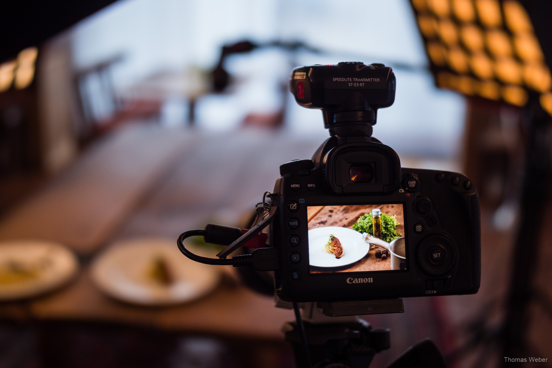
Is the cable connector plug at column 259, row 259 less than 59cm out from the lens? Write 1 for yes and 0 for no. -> 1
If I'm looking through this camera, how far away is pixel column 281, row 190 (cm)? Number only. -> 42.4
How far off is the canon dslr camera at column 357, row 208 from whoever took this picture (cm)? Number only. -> 42.4
